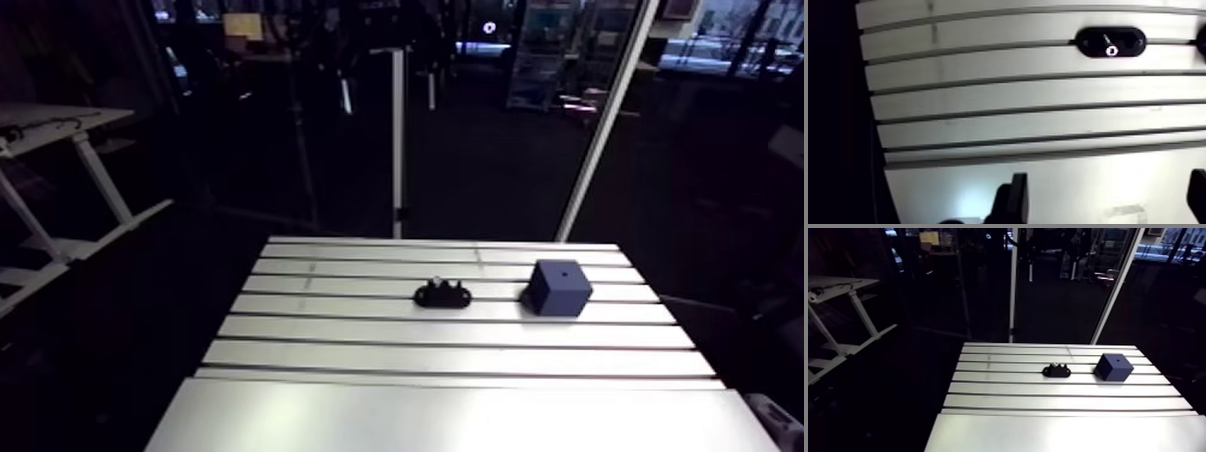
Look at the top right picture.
the black holder near (1132, 40) span - 116 millimetres.
